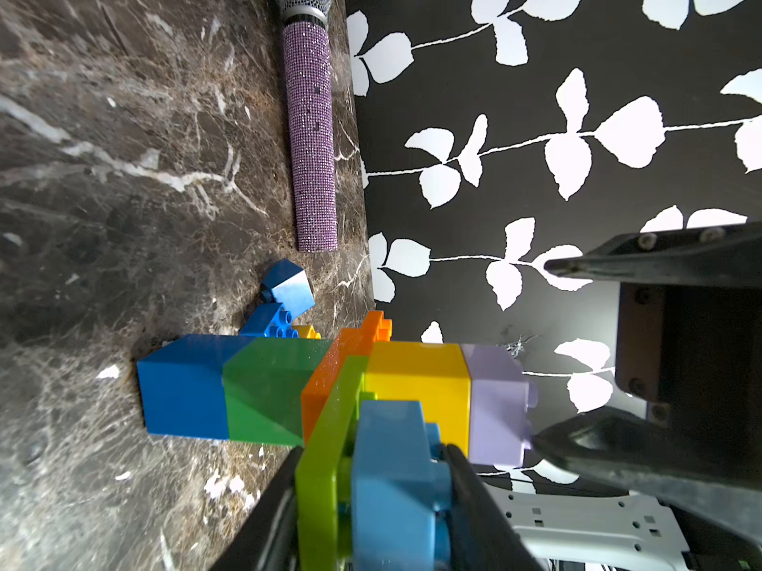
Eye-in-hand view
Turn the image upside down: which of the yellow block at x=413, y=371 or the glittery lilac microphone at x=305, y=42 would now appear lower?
The glittery lilac microphone.
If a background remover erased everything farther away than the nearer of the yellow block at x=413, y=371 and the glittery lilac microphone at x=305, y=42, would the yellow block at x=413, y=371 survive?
Yes.
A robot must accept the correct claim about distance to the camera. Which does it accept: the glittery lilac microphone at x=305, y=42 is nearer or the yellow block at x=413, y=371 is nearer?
The yellow block is nearer.
